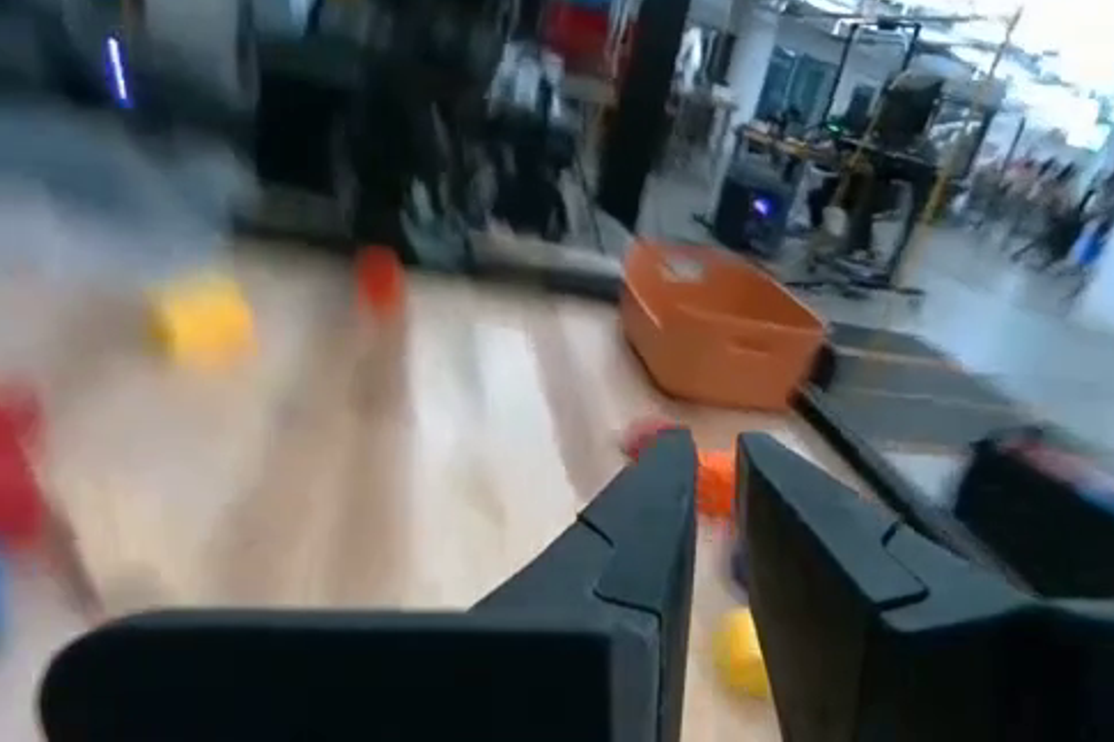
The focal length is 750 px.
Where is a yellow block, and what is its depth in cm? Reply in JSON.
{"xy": [196, 308], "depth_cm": 47.2}
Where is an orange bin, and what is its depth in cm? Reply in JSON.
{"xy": [722, 331], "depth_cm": 57.2}
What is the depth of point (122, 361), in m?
0.442
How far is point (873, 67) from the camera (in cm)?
482.6
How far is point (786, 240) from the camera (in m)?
5.057
